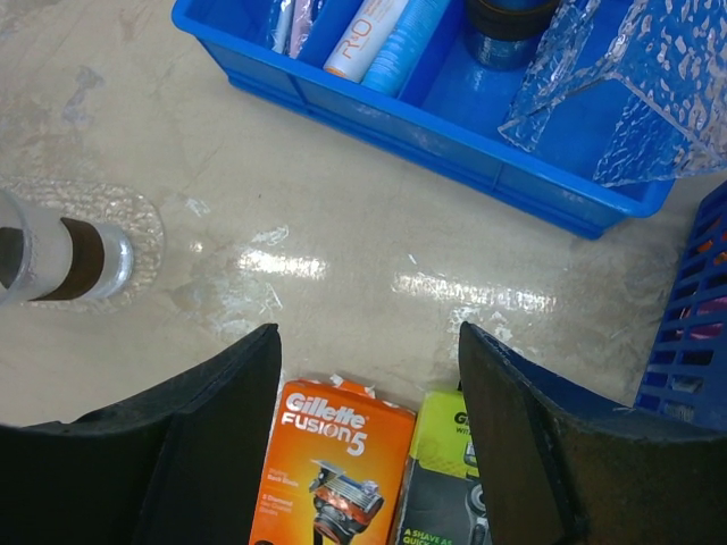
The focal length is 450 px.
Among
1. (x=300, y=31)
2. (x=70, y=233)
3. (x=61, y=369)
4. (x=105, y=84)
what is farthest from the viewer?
(x=105, y=84)

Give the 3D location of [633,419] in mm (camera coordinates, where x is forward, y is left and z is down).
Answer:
(69, -41, 22)

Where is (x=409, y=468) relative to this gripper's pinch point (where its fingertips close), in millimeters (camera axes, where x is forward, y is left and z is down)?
(140, -25, 105)

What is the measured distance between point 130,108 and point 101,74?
0.05 meters

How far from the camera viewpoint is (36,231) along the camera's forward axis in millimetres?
288

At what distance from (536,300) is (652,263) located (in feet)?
0.28

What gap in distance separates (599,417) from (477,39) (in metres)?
0.33

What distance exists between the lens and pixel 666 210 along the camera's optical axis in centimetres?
32.7

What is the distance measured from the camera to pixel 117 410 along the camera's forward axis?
77mm

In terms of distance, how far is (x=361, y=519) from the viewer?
0.31 metres

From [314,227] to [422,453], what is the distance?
0.19 metres

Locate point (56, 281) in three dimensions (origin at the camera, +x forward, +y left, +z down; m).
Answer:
(0.311, 0.223, 0.001)

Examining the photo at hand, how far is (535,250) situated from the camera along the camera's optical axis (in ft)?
1.11

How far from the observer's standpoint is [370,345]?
347mm

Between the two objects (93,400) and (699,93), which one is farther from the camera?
(93,400)

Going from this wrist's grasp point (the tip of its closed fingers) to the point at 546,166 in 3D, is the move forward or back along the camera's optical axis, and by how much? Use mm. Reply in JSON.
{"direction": "forward", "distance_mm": 110}

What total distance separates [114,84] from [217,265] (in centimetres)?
20.7

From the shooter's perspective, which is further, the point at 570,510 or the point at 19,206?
the point at 19,206

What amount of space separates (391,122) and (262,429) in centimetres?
24.2

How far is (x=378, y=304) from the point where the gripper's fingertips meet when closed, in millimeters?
201

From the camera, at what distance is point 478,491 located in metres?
0.28

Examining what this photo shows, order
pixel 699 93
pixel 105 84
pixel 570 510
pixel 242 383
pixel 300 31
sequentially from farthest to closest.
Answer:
pixel 105 84
pixel 300 31
pixel 699 93
pixel 242 383
pixel 570 510

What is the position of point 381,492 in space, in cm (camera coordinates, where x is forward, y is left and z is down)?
(31.1, -0.6, 14.9)

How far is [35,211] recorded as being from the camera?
0.29m

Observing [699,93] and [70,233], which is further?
[70,233]

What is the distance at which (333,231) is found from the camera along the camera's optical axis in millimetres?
364

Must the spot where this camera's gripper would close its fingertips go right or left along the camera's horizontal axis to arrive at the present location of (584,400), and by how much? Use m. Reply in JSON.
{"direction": "right", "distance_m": 0.041}
